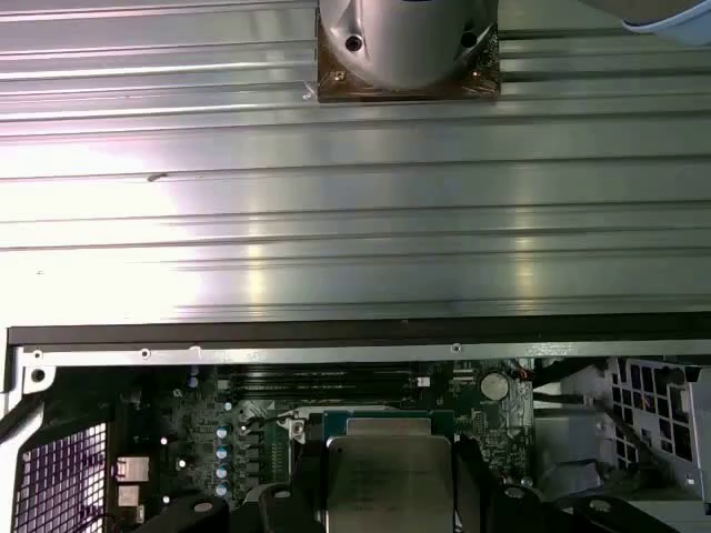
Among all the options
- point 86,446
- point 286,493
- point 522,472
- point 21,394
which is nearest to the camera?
point 286,493

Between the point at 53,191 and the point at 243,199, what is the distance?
0.175 m

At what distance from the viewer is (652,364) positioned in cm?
28.6

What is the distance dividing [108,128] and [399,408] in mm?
355

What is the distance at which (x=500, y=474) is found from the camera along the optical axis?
1.063 feet

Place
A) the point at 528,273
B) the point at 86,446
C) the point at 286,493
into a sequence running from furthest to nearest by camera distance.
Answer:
the point at 528,273 > the point at 86,446 > the point at 286,493

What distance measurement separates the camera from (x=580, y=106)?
383 millimetres

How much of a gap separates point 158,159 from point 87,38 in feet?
0.472

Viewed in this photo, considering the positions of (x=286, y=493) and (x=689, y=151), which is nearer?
(x=286, y=493)

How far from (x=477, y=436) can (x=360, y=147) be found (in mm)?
256

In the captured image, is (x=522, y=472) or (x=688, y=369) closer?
(x=688, y=369)

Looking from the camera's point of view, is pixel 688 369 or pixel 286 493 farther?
pixel 688 369

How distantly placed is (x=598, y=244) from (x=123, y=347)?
36.0 centimetres

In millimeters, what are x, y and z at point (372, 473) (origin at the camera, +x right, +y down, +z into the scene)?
(6, 69, 150)

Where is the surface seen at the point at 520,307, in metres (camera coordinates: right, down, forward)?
(0.139, 0.028, 0.368)

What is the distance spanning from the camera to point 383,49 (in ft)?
1.140

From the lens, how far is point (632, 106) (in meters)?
0.382

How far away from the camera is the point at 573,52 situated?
0.389 metres

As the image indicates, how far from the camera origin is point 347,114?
0.389 metres

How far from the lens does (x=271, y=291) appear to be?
0.377 m

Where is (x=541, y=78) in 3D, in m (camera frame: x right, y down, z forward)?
(0.167, -0.173, 0.387)

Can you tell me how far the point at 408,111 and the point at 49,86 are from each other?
13.14 inches

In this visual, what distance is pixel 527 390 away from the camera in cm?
33.3
